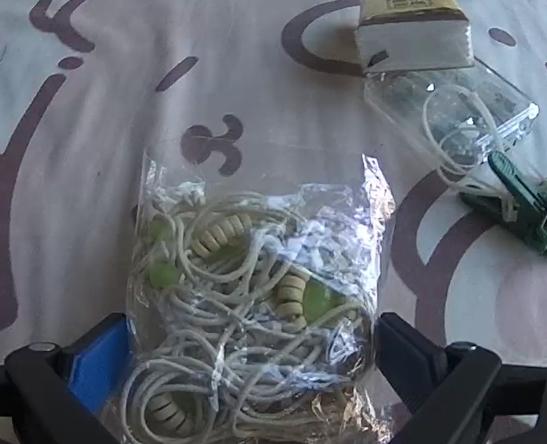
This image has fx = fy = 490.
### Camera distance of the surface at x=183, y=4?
28.3 cm

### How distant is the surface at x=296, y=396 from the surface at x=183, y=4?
24.9 cm

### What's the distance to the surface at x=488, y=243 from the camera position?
19.2 cm

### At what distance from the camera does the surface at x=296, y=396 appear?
12.5 cm

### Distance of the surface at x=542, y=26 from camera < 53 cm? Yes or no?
yes

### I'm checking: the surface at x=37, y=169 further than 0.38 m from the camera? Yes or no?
no

